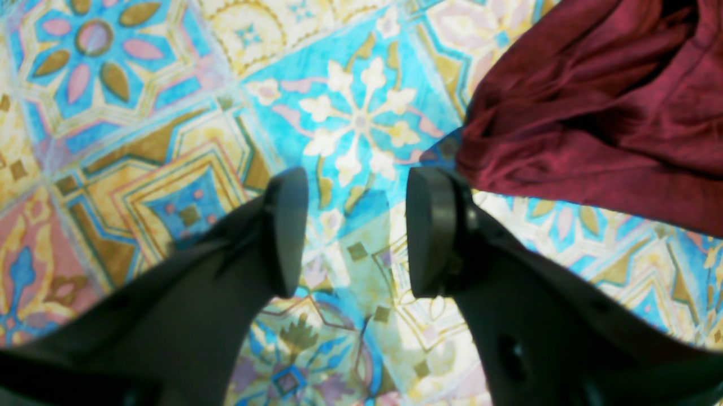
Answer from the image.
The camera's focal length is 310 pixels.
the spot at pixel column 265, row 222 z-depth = 0.08 meters
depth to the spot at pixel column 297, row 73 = 0.15 meters
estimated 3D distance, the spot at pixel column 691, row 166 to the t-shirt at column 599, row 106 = 0.07 meters
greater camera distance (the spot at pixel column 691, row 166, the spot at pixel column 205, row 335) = The spot at pixel column 691, row 166
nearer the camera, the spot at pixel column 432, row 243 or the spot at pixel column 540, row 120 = The spot at pixel column 432, row 243
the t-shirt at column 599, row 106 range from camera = 0.15 meters
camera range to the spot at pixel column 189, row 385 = 0.06 meters
